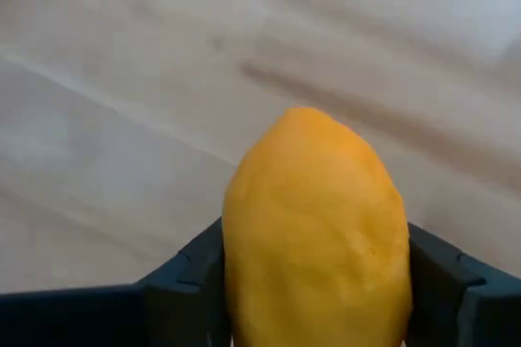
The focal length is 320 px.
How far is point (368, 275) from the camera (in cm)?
7.2
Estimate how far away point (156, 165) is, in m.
0.161
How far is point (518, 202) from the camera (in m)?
0.148
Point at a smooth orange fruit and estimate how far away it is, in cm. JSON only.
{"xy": [318, 293], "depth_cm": 7.0}
